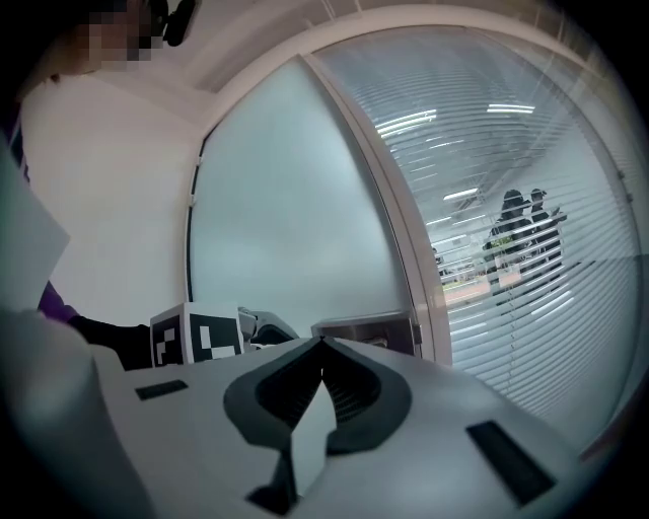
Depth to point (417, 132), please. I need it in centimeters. It's roughly 25.9 cm from the lens.
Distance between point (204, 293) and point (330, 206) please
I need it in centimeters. That's roughly 61.8 cm.
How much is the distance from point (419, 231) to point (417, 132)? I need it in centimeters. 25.4 cm or so.
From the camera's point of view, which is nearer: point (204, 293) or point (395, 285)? Pretty sure it's point (395, 285).
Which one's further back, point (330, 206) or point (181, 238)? Point (181, 238) sits farther back.
